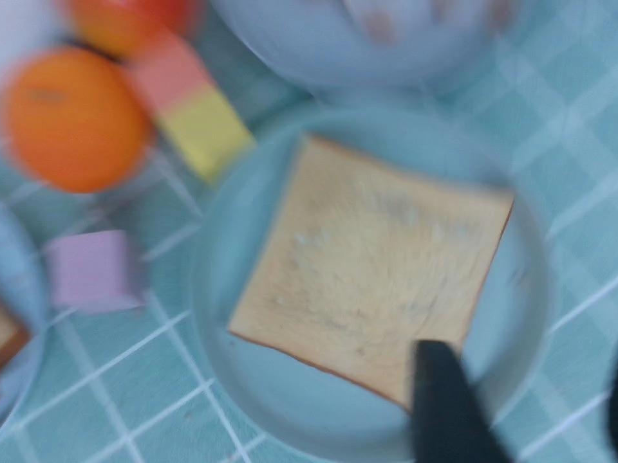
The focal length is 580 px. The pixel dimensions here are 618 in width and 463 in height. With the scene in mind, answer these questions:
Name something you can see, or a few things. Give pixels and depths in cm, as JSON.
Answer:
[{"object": "pink-and-yellow block", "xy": [192, 106], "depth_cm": 30.3}, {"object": "purple cube", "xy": [92, 271], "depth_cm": 29.3}, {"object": "pale blue plate", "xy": [30, 283], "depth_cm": 32.7}, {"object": "toast", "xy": [369, 271], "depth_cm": 27.4}]

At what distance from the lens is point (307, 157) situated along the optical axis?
0.301m

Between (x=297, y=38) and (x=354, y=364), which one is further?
(x=297, y=38)

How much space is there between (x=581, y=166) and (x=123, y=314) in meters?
0.263

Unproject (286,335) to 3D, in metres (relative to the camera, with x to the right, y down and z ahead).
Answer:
(-0.011, 0.050, 0.276)

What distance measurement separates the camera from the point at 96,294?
0.290 m

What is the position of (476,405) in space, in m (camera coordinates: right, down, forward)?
(0.027, 0.028, 0.094)

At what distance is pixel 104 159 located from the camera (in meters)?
0.304

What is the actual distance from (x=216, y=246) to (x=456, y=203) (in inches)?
5.01

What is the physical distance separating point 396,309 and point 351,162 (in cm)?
7.8

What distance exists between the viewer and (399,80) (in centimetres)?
32.4

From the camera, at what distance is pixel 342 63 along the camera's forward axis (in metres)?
0.336

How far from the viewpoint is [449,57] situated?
1.063 feet

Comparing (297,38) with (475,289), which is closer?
(475,289)

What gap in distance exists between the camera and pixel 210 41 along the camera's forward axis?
34.5cm

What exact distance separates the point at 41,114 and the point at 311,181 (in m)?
0.137

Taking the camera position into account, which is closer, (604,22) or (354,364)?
(354,364)

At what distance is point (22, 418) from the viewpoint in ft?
1.036
